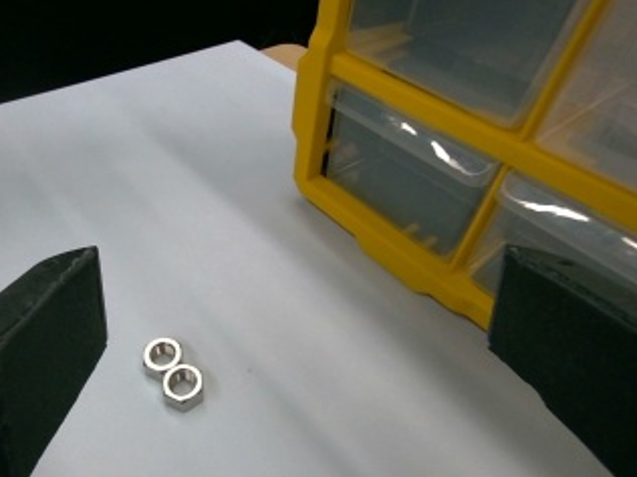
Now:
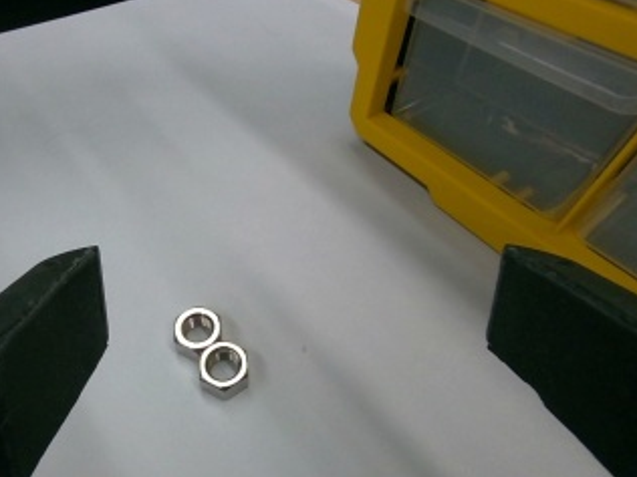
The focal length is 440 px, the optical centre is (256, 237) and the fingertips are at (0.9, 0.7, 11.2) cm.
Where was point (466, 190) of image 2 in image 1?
[384, 239]
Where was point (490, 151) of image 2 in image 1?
[401, 208]
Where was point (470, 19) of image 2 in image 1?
[371, 113]
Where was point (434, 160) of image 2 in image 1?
[359, 214]
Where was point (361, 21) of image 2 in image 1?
[296, 108]
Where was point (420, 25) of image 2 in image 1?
[339, 112]
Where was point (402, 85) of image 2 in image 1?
[332, 154]
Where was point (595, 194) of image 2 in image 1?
[471, 244]
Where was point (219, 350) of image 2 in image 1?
[179, 371]
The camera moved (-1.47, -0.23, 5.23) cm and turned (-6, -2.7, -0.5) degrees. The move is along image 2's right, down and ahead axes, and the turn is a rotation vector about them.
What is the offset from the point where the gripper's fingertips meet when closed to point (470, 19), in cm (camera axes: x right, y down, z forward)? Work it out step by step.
In image 1: (371, 113)
Lens distortion: small
Without the rotation = (371, 113) rotated by (6, 2.7, 0.5) degrees = (399, 61)
Parallax in x = 399 - 470 = -71 px
Pixels from centre = 399 - 256 = 143 px
Depth = (focal length * move right - pixels from centre * move ahead) / parallax = (440 * (-1.47) - 143 * 5.23) / (-71) = (-646.8 - 747.89) / (-71) = -1394.69 / (-71) = 19.6 cm
Right of the camera: about 9.7 cm
Down from the camera: about -9.8 cm
Offset = (right, down, depth) - fingertips = (9.7, -9.8, 19.6) - (0.9, 0.7, 11.2) = (8.8, -10.5, 8.4) cm
Between the fingers? no
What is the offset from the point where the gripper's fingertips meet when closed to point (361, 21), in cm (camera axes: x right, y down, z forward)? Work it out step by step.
In image 1: (296, 108)
Lens distortion: small
Without the rotation = (296, 108) rotated by (6, 2.7, 0.5) degrees = (320, 56)
Parallax in x = 320 - 361 = -41 px
Pixels from centre = 320 - 256 = 64 px
Depth = (focal length * move right - pixels from centre * move ahead) / parallax = (440 * (-1.47) - 64 * 5.23) / (-41) = (-646.8 - 334.72) / (-41) = -981.52 / (-41) = 23.9 cm
Right of the camera = (x - centre x) * depth / focal length = (361 - 256) * 23.9 / 440 = 5.7 cm
Down from the camera = (y - centre y) * depth / focal length = (21 - 237) * 23.9 / 440 = -11.7 cm
Offset = (right, down, depth) - fingertips = (5.7, -11.7, 23.9) - (0.9, 0.7, 11.2) = (4.8, -12.4, 12.7) cm
Between the fingers? no
